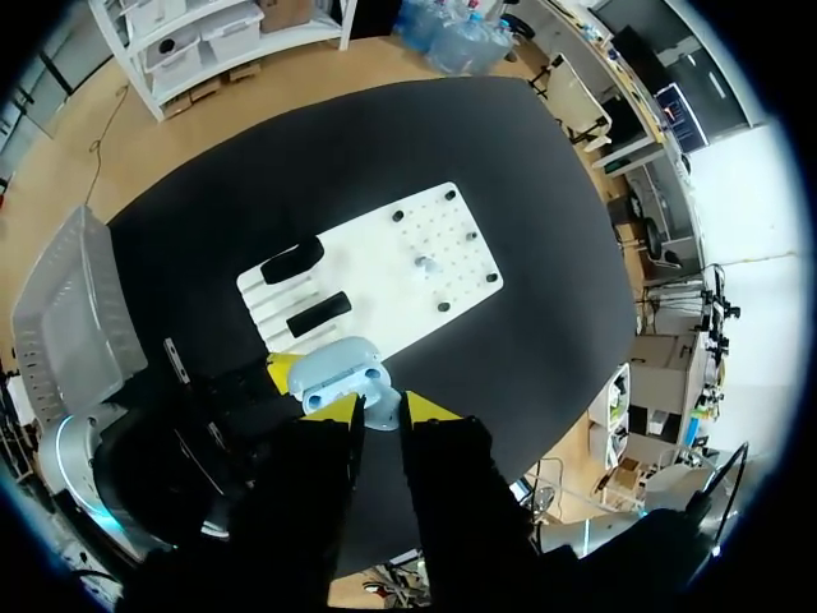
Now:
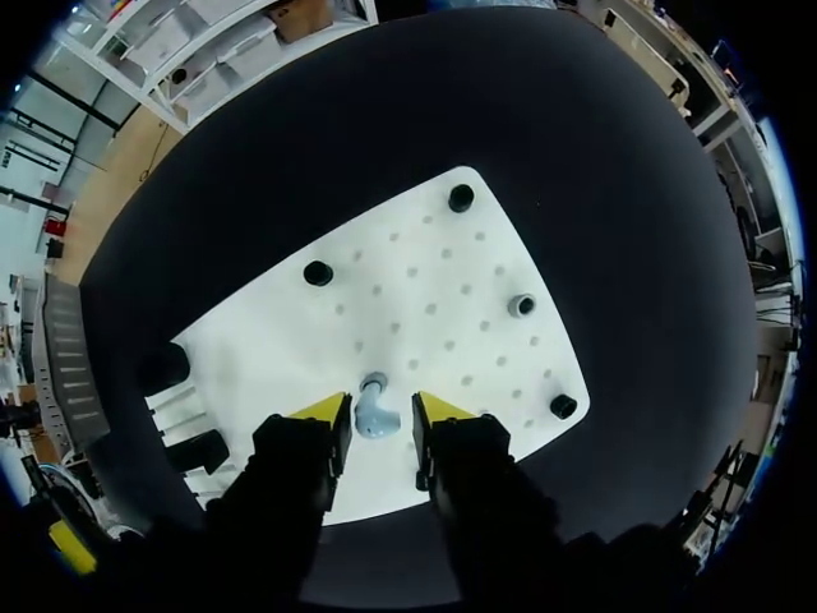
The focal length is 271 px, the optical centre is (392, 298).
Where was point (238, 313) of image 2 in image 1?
[349, 232]
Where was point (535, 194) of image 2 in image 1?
[476, 196]
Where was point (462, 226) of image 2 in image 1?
[449, 205]
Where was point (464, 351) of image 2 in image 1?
[451, 252]
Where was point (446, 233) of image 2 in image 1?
[443, 207]
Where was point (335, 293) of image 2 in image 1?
[401, 225]
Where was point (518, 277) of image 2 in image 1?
[470, 226]
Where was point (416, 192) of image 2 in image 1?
[431, 190]
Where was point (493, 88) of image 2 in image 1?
[462, 143]
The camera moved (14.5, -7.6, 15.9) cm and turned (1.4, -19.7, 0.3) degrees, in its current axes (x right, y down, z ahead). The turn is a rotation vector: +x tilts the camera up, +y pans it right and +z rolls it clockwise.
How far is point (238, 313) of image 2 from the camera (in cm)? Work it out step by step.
Same point in image 1: (349, 232)
Lens distortion: too large to triangulate
Estimated depth ≈ 13.9 cm
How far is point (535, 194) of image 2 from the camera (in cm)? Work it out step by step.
Same point in image 1: (476, 196)
Lens distortion: too large to triangulate
Estimated depth ≈ 13.2 cm
